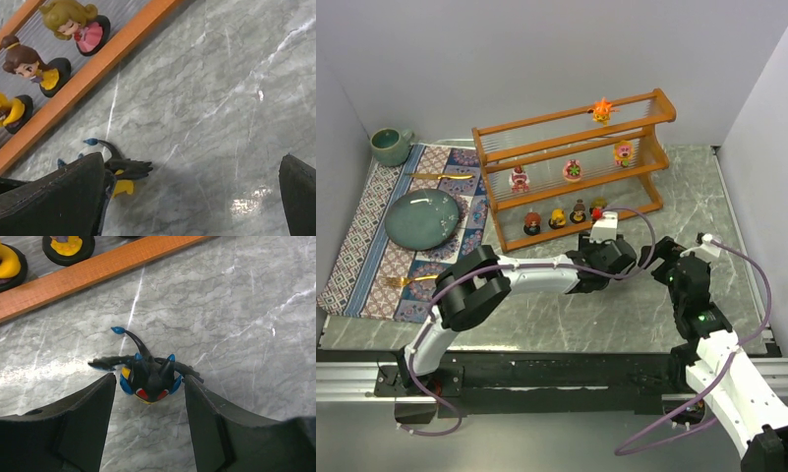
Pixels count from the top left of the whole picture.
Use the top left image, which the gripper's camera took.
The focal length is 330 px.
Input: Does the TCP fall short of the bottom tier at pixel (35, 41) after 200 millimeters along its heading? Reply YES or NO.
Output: YES
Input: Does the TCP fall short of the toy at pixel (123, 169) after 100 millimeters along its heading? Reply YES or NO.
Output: NO
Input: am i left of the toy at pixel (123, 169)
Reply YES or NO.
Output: NO
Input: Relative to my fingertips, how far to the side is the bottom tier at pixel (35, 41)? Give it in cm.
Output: 20.7 centimeters to the left
